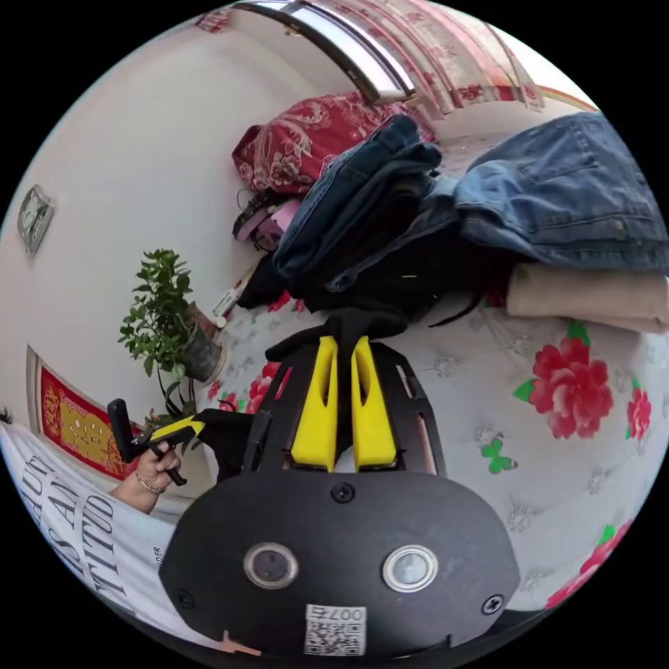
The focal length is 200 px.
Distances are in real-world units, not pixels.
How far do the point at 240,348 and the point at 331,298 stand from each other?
41.9 cm

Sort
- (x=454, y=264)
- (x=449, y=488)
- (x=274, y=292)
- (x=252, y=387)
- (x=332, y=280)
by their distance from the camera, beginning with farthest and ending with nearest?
(x=274, y=292) > (x=252, y=387) > (x=332, y=280) > (x=454, y=264) > (x=449, y=488)

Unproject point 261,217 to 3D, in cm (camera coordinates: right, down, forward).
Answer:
(-31.6, -53.6, 70.8)

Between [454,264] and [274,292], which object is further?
[274,292]

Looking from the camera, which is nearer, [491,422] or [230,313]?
[491,422]

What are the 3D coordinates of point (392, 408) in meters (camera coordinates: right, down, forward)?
(0.023, 0.026, 0.073)

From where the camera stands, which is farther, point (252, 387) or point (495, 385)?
point (252, 387)

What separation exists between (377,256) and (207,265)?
95.3 centimetres

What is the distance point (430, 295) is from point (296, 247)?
23.1cm

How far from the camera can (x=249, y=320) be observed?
27.59 inches

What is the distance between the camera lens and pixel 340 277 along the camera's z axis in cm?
32.3

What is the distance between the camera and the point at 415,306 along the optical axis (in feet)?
0.938

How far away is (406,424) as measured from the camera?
6.7cm

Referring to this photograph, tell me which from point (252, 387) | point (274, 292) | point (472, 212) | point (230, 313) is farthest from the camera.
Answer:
point (230, 313)

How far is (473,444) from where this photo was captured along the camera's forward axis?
17.8 cm

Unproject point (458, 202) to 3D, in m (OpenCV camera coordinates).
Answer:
(0.142, -0.161, 0.164)

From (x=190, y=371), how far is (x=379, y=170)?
2.388 ft

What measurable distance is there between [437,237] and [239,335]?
701 mm

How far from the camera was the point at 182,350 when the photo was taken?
19.58 inches

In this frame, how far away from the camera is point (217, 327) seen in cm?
86.2

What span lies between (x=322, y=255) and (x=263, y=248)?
0.716 metres

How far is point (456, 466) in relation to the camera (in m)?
0.176

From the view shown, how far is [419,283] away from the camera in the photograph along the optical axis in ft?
0.832
